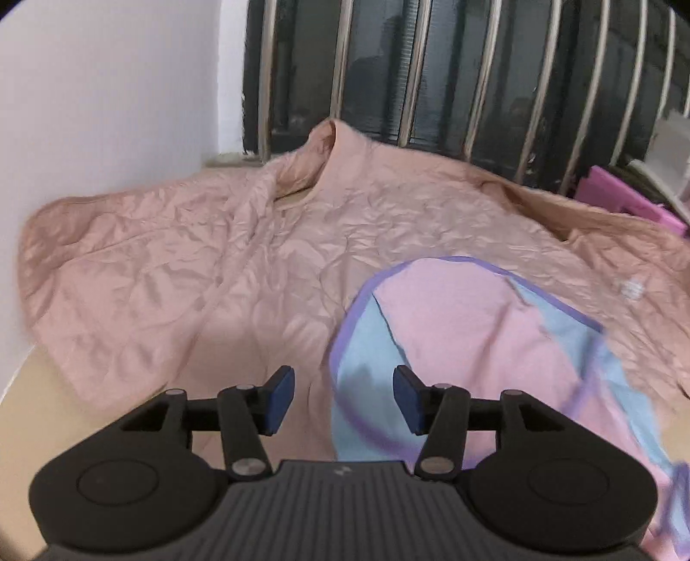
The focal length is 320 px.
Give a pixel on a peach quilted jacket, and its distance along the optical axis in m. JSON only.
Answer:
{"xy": [207, 259], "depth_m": 0.298}

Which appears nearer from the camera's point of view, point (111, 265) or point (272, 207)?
point (111, 265)

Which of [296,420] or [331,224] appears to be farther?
[331,224]

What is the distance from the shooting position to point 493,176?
1.769 feet

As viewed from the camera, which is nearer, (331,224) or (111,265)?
(111,265)

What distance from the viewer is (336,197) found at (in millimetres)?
445

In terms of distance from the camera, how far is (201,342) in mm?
208

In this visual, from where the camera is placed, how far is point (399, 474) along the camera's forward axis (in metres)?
0.056

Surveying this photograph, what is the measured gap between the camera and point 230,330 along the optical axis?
22.0cm

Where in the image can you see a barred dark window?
[431,86]

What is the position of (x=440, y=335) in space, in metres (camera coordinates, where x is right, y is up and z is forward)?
(0.079, -0.035, 0.256)

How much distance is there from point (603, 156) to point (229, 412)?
876mm

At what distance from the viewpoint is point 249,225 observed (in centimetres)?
30.6

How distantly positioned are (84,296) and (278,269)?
197mm

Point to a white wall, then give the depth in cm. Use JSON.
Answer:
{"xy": [108, 108], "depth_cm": 25.7}

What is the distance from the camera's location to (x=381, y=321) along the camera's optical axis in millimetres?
261

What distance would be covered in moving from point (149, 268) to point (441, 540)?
328mm

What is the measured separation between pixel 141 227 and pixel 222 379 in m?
0.248

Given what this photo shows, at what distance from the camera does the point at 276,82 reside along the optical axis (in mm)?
527

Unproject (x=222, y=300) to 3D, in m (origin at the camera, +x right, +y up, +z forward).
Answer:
(-0.092, -0.005, 0.232)
